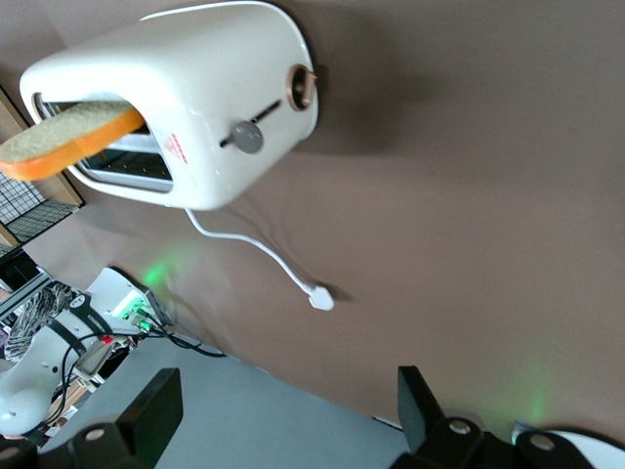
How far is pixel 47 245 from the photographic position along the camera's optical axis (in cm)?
120.1

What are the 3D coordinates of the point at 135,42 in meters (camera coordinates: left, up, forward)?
(0.133, 0.142, 0.274)

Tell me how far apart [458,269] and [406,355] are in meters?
0.22

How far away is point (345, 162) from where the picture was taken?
0.41 meters

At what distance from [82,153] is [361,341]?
0.50 m

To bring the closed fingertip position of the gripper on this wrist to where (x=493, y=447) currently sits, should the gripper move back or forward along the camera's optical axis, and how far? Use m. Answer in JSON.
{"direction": "back", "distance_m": 0.061}

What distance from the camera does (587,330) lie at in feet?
1.30

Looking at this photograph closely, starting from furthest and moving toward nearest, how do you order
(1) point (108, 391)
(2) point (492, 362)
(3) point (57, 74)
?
1. (1) point (108, 391)
2. (2) point (492, 362)
3. (3) point (57, 74)

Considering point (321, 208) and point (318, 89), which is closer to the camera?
point (318, 89)

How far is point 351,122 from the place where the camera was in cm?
37.6

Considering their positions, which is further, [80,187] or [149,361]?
[149,361]

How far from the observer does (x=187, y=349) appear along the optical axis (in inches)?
42.76

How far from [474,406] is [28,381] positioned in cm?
89.6

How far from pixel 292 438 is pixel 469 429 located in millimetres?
855

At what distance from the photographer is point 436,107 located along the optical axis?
32.6cm

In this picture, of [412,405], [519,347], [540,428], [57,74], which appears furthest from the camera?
[540,428]

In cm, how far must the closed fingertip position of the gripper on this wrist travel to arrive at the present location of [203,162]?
17.1

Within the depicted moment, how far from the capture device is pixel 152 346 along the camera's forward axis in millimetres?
1137

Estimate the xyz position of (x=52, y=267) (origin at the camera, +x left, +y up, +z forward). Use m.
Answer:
(0.963, -0.117, 1.355)

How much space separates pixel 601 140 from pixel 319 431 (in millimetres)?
784

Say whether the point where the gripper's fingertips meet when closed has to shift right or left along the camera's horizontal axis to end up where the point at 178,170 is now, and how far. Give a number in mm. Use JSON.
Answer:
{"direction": "left", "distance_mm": 96}

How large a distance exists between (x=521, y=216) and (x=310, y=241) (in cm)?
26.9

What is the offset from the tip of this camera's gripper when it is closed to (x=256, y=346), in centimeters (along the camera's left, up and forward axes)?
(13.1, -20.5, 71.8)

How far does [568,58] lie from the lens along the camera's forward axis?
260 mm

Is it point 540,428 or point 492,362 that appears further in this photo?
point 540,428

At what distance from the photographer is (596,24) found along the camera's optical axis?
24.3cm

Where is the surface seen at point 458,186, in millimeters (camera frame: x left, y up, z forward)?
(-137, 47, 362)
